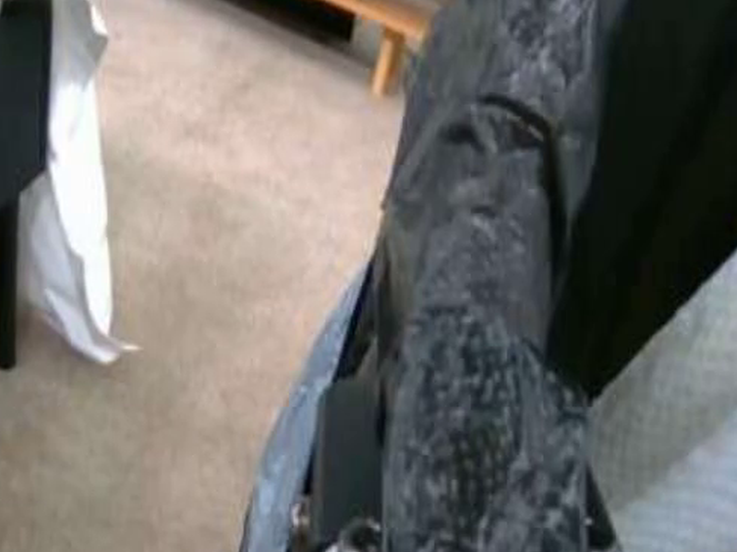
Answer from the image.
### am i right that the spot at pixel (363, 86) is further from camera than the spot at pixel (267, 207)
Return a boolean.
true

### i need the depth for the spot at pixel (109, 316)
0.96 metres

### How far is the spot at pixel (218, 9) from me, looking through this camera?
2.16 metres

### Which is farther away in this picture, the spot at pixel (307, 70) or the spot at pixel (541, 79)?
the spot at pixel (307, 70)

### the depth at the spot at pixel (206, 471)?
0.88 metres

